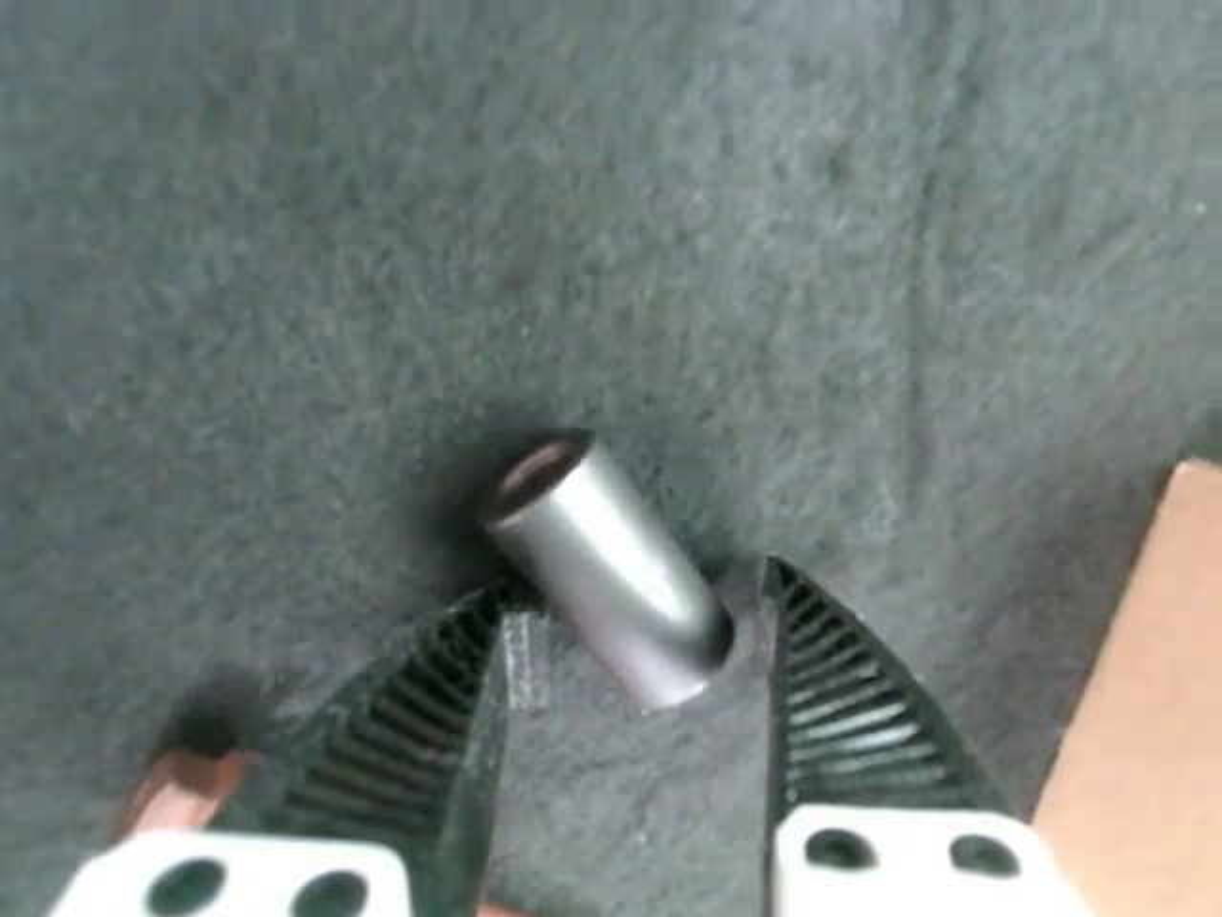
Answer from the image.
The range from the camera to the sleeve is 11.4 cm.
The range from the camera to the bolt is 11.9 cm.
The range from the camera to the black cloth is 11.3 cm.
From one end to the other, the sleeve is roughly 4.1 cm.
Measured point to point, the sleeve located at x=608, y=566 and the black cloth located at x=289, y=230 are 6.0 cm apart.
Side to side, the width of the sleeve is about 1.9 cm.
